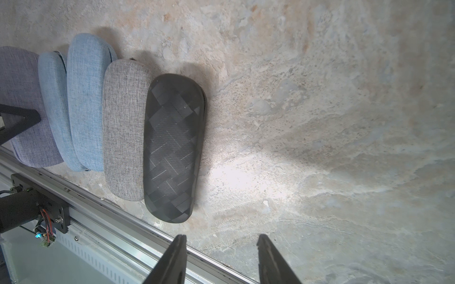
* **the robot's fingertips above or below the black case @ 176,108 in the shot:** below
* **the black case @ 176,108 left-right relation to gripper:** left
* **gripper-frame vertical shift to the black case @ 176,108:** up: 5.2 cm
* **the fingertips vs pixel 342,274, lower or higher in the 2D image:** higher
